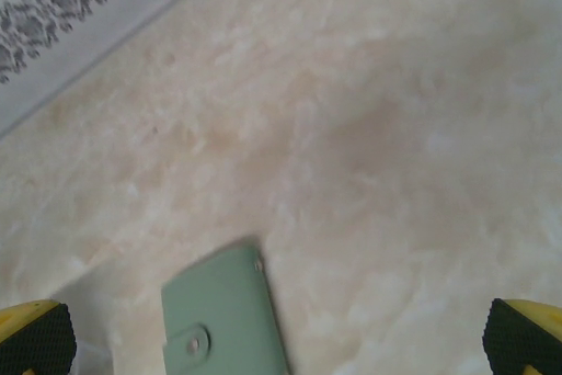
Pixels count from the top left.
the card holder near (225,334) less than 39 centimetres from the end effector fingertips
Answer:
yes
